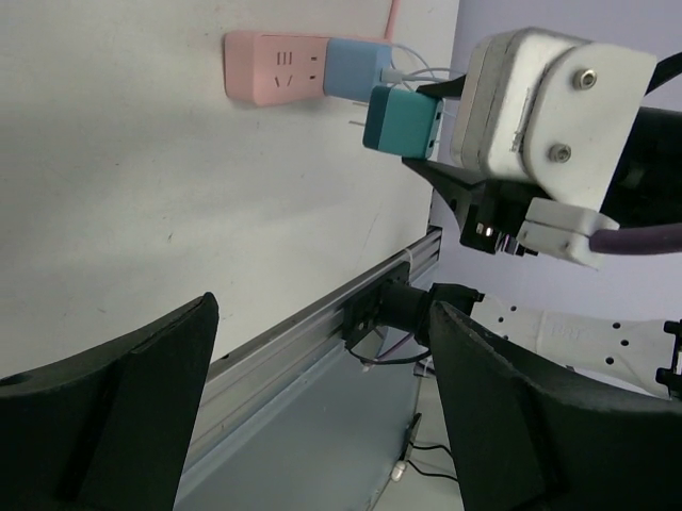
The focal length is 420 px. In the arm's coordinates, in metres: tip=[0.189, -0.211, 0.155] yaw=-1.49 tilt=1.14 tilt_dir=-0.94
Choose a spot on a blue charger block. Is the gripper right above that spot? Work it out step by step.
Blue charger block: at (403, 117)
Going straight down, the gripper lands at: (80, 239)
Offset right in the image: about 0.150 m
Offset up in the image: about 0.057 m
Image right, in the arm's axes = (cos(yaw), sin(yaw)) = (cos(-1.49), sin(-1.49)) = (0.081, -0.997)
Image up, in the arm's axes = (-sin(yaw), cos(yaw)) = (0.997, 0.081)
Move = offset right * image right + offset up * image up = 0.150 * (0.081, -0.997) + 0.057 * (0.997, 0.081) = (0.069, -0.145) m
New position = tip + move = (0.189, -0.211) + (0.069, -0.145) = (0.258, -0.356) m
Distance to move = sqrt(0.069^2 + (-0.145)^2) = 0.161 m
Lined up (within 0.02 m)? 0.161 >= 0.02, so no
